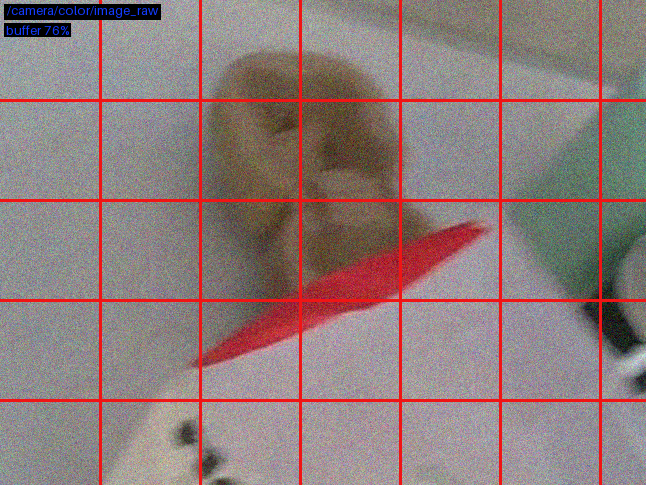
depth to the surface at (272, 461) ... 19.9 centimetres
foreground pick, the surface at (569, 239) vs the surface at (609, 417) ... The surface at (609, 417)
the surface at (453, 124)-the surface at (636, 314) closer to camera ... The surface at (636, 314)
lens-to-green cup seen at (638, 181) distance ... 52.8 centimetres
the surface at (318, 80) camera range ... 53.8 centimetres
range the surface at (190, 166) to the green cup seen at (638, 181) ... 27.9 centimetres
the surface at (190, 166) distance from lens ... 55.9 centimetres
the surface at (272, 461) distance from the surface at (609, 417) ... 10.6 centimetres
